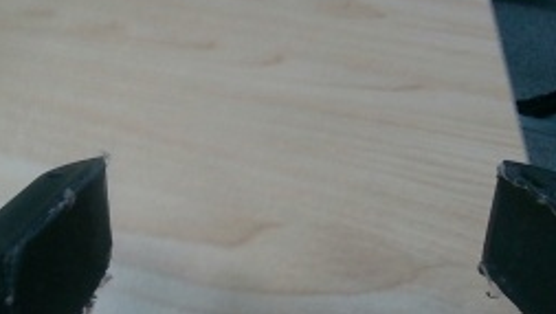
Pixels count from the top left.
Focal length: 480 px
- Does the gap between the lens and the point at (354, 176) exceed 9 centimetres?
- yes
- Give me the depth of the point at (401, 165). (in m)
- 0.185 metres
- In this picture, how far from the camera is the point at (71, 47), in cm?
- 21.5 centimetres
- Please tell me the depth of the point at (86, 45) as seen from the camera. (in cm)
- 21.7 centimetres
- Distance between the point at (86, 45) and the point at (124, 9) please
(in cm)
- 3.6 centimetres
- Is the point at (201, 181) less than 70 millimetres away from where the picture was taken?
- no
